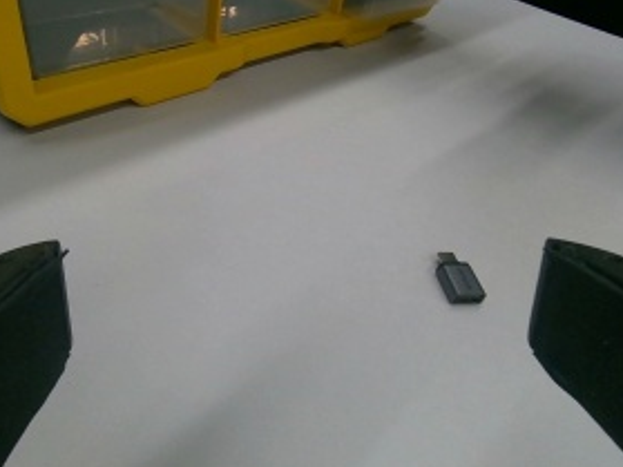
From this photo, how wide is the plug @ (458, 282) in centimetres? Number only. 1.6
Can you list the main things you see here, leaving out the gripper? A small dark adapter-like connector, a yellow case with clear panels, a white surface
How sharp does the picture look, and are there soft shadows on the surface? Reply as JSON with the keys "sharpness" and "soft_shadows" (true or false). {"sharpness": "slightly soft and grainy", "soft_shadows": true}
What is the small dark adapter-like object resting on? A plain white surface
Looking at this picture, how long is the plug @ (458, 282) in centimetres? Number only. 2.5
